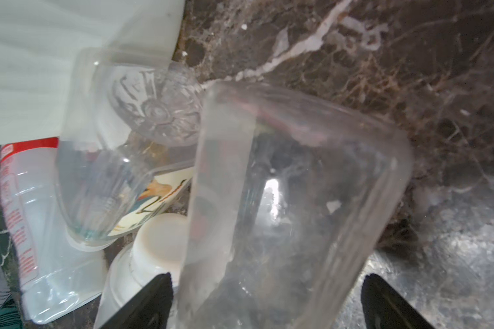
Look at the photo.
Determine if the end effector, advanced 10 cm along its pointing direction, would still be short of the red-labelled bottle located at (22, 218). Yes or no?
Answer:
no
Where's the red-labelled bottle located at (22, 218) relative to the claw, left or right? Reply in plain English.
Answer:
left
